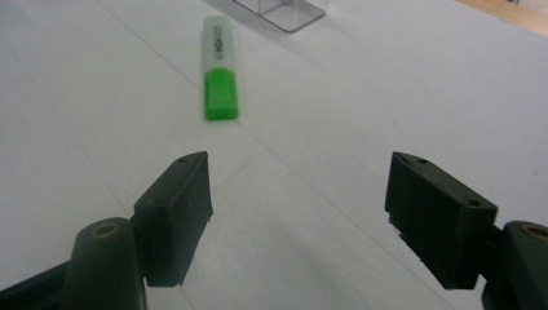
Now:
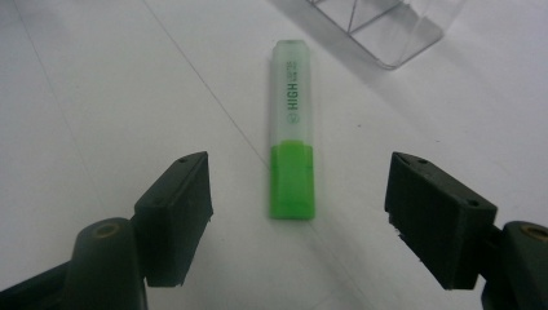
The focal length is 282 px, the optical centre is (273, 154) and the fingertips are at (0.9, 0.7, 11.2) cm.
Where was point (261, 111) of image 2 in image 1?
[197, 61]
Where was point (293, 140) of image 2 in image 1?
[219, 67]
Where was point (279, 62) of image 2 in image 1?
[208, 27]
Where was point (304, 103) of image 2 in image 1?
[227, 49]
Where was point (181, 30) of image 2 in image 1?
[131, 18]
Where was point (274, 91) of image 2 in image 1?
[205, 45]
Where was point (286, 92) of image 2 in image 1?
[213, 42]
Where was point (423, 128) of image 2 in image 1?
[316, 64]
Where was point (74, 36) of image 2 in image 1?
[40, 28]
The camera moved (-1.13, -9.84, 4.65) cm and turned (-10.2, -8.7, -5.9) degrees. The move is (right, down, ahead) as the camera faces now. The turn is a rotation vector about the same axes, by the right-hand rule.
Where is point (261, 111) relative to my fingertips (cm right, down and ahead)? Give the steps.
Same point in image 1: (197, 61)
Lens distortion: small
With the camera's turn undone = (197, 61) rotated by (10.2, 8.7, 5.9) degrees = (250, -1)
Parallax in y = -1 − 111 = -112 px
Pixels from centre = -1 − 154 = -155 px
Depth = (focal length × move down − pixels from centre × move ahead) / parallax = (282 × (-9.84) − (-155) × 4.65) / (-112) = (-2774.88 − (-720.75)) / (-112) = -2054.13 / (-112) = 18.3 cm
Right of the camera = (x − centre x) × depth / focal length = (261 − 273) × 18.3 / 282 = -0.8 cm
Down from the camera = (y − centre y) × depth / focal length = (111 − 154) × 18.3 / 282 = -2.8 cm
Offset = (right, down, depth) − fingertips = (-0.8, -2.8, 18.3) − (0.9, 0.7, 11.2) = (-1.7, -3.5, 7.1) cm
Would the fingertips close on that exact spot? no
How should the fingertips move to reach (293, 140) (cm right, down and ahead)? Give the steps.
Same point in image 1: (219, 67)
Lens distortion: small
With the camera's turn undone = (219, 67) rotated by (10.2, 8.7, 5.9) degrees = (272, 7)
Parallax in y = 7 − 140 = -133 px
Pixels from centre = 7 − 154 = -147 px
Depth = (focal length × move down − pixels from centre × move ahead) / parallax = (282 × (-9.84) − (-147) × 4.65) / (-133) = (-2774.88 − (-683.55)) / (-133) = -2091.33 / (-133) = 15.7 cm
Right of the camera = (x − centre x) × depth / focal length = (293 − 273) × 15.7 / 282 = 1.1 cm
Down from the camera = (y − centre y) × depth / focal length = (140 − 154) × 15.7 / 282 = -0.8 cm
Offset = (right, down, depth) − fingertips = (1.1, -0.8, 15.7) − (0.9, 0.7, 11.2) = (0.2, -1.5, 4.5) cm
Would the fingertips close on that exact spot? no
